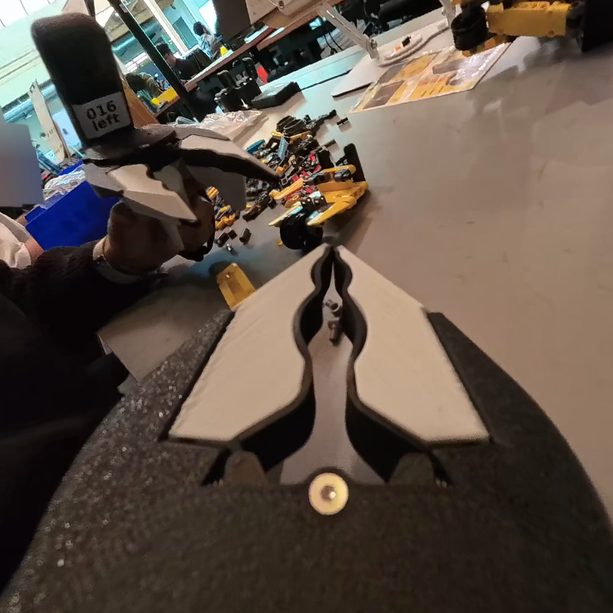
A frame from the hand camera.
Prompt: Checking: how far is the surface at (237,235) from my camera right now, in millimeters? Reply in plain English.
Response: The surface at (237,235) is at a depth of 379 millimeters.

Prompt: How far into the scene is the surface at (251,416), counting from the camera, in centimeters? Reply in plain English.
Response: Measured from the camera, the surface at (251,416) is 7.1 centimeters away.

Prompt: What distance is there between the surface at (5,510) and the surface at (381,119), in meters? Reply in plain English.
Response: From the surface at (5,510) to the surface at (381,119) it is 0.440 meters.

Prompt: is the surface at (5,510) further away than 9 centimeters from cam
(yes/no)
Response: yes

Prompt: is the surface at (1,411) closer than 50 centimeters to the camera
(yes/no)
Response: yes

